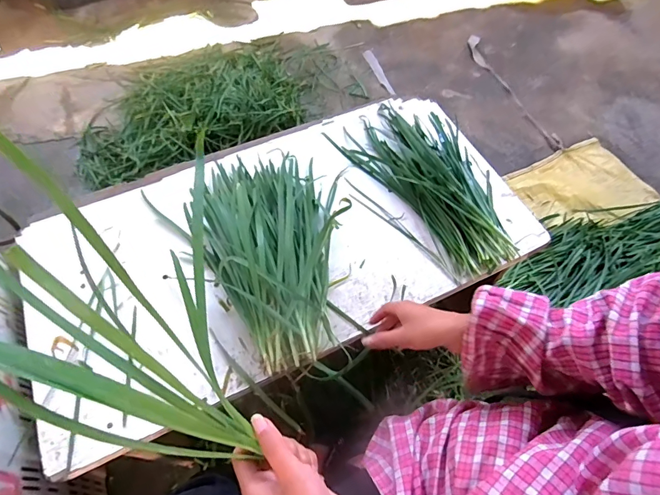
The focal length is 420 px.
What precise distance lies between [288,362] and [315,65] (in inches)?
38.88

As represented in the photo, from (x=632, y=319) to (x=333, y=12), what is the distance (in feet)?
4.381

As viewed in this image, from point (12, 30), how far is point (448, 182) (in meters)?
1.464

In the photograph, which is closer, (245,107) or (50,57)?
(245,107)

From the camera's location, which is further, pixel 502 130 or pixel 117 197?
pixel 502 130

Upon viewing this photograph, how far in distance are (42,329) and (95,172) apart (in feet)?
1.832

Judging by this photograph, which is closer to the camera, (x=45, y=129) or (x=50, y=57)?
(x=45, y=129)

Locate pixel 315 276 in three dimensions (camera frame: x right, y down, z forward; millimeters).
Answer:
(-17, 39, 556)

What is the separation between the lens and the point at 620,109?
107.4 centimetres

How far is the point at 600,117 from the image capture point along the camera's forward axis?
1070mm

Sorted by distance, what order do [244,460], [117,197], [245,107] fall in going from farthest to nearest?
[245,107] > [117,197] > [244,460]

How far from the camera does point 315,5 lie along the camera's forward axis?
1364 mm

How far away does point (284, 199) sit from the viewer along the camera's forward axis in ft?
2.080

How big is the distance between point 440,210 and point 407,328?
10.02 inches

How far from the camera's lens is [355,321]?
0.552 meters

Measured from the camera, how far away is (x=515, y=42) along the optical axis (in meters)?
1.227

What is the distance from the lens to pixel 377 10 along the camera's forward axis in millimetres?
1330

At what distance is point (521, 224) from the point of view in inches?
24.11

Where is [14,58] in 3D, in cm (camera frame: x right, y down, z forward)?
(-89.2, -53.7, 127.2)

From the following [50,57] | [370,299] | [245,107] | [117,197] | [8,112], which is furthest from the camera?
[50,57]

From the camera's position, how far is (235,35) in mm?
1315

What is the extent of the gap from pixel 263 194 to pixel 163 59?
0.886 m

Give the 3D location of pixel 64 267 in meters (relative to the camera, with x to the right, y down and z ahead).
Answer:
(-0.368, 0.028, 0.615)
